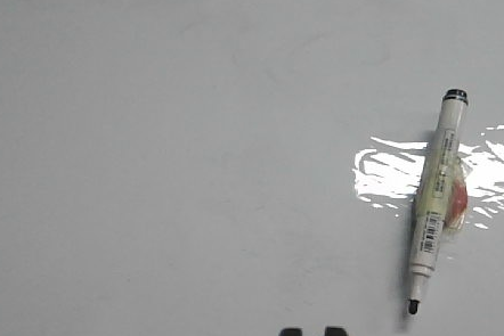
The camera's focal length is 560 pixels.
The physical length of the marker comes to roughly 14 centimeters.
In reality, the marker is 2 centimeters wide.
